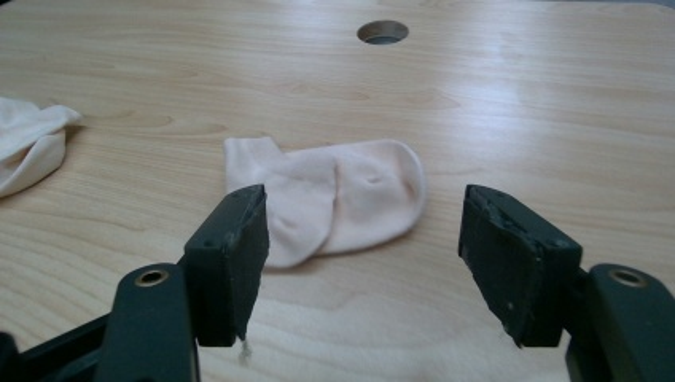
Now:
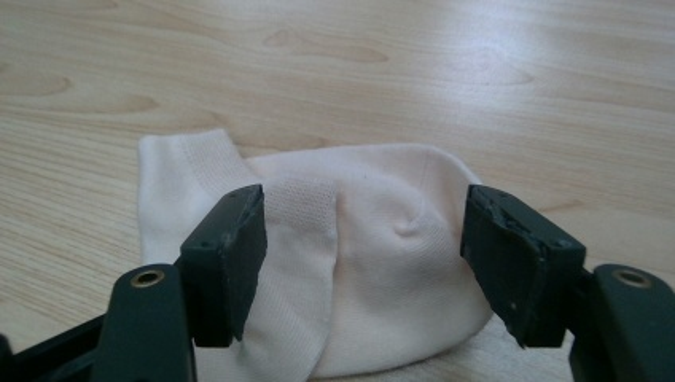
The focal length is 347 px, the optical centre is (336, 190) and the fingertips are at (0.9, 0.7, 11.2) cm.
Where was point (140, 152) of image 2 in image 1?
[225, 145]
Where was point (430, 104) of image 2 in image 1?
[395, 121]
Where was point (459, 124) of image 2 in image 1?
[412, 131]
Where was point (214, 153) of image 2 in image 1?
[265, 148]
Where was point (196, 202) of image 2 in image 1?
[256, 171]
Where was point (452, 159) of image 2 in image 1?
[404, 147]
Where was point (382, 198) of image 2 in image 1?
[361, 165]
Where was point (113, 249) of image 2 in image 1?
[206, 202]
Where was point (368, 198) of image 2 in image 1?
[354, 167]
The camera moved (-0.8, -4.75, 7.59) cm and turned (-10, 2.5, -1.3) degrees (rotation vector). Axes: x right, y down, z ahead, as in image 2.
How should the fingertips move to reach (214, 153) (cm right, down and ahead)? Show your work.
Match in image 1: (265, 148)
Lens distortion: small
Corrected for the turn = (265, 148) rotated by (10, -2.5, 1.3) degrees = (248, 82)
Parallax in y = 82 - 153 = -71 px
Pixels from centre = 82 - 190 = -108 px
Depth = (focal length * move down - pixels from centre * move ahead) / parallax = (347 * (-4.75) - (-108) * 7.59) / (-71) = (-1648.25 - (-819.72)) / (-71) = -828.53 / (-71) = 11.7 cm
Right of the camera = (x - centre x) * depth / focal length = (214 - 336) * 11.7 / 347 = -4.1 cm
Down from the camera = (y - centre y) * depth / focal length = (153 - 190) * 11.7 / 347 = -1.2 cm
From the fingertips = (right, down, depth) - fingertips = (-4.1, -1.2, 11.7) - (0.9, 0.7, 11.2) = (-5.0, -1.9, 0.5) cm
Between the fingers? no
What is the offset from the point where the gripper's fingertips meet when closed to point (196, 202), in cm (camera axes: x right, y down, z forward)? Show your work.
Match in image 1: (256, 171)
Lens distortion: small
Corrected for the turn = (256, 171) rotated by (10, -2.5, 1.3) degrees = (239, 106)
Parallax in y = 106 - 202 = -96 px
Pixels from centre = 106 - 190 = -84 px
Depth = (focal length * move down - pixels from centre * move ahead) / parallax = (347 * (-4.75) - (-84) * 7.59) / (-96) = (-1648.25 - (-637.56)) / (-96) = -1010.69 / (-96) = 10.5 cm
Right of the camera = (x - centre x) * depth / focal length = (196 - 336) * 10.5 / 347 = -4.2 cm
Down from the camera = (y - centre y) * depth / focal length = (202 - 190) * 10.5 / 347 = 0.4 cm
From the fingertips = (right, down, depth) - fingertips = (-4.2, 0.4, 10.5) - (0.9, 0.7, 11.2) = (-5.1, -0.3, -0.7) cm
Between the fingers? no
